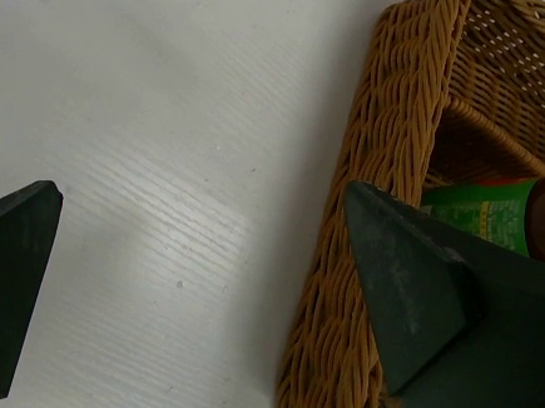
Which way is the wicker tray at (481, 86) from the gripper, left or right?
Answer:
Right
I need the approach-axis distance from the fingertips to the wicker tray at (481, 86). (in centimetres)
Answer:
Approximately 16.1cm
